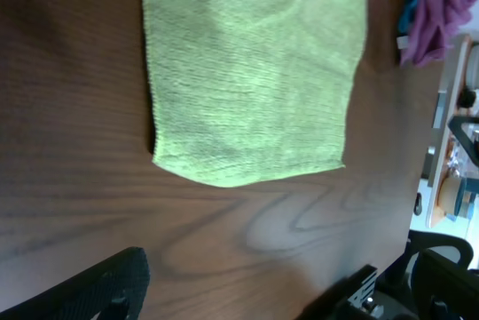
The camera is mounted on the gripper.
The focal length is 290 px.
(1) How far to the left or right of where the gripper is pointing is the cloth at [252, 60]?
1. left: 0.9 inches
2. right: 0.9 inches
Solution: 1
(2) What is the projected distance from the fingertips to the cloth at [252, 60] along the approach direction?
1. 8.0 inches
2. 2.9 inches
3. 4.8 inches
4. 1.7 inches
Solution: 1
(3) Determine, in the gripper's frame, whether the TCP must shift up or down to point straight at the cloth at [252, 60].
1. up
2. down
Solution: 1
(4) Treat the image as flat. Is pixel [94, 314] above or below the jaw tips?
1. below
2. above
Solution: 1
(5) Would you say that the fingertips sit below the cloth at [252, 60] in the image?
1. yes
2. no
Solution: 1
